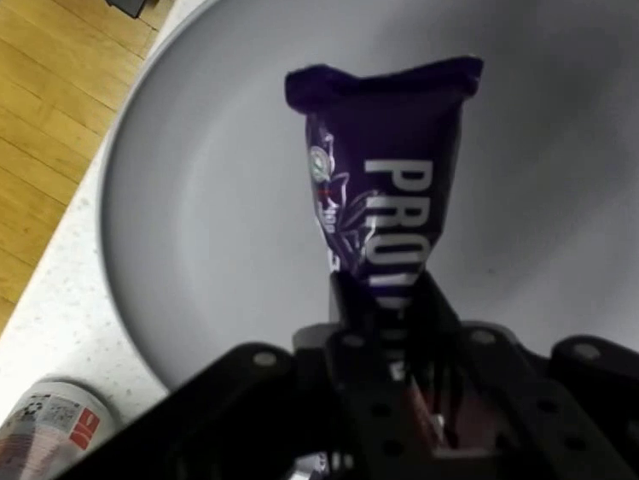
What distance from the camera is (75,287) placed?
30.3 cm

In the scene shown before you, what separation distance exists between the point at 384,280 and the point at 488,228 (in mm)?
143

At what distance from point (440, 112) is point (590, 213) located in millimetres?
165

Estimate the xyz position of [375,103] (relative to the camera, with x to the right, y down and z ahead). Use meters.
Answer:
(0.012, -0.029, 0.133)

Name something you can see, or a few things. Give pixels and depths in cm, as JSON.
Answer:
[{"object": "purple-wrapped bar", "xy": [387, 150], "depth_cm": 13.6}]

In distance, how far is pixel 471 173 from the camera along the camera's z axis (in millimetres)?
267

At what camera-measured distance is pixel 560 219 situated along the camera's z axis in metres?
0.28

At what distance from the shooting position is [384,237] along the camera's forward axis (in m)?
0.14

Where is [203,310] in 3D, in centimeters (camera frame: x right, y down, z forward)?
(-5.7, 3.4, 30.1)

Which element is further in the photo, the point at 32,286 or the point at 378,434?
the point at 32,286

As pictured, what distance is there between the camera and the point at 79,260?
29.5 cm

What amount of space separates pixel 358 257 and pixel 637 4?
15.4 centimetres

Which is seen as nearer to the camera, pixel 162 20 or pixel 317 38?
pixel 317 38

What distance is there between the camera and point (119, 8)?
99.4 centimetres

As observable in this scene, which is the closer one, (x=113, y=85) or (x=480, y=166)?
(x=480, y=166)

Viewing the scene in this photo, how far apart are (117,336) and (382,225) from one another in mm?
217

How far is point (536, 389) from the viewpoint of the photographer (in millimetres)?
104

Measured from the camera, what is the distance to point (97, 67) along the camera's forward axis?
112.0cm
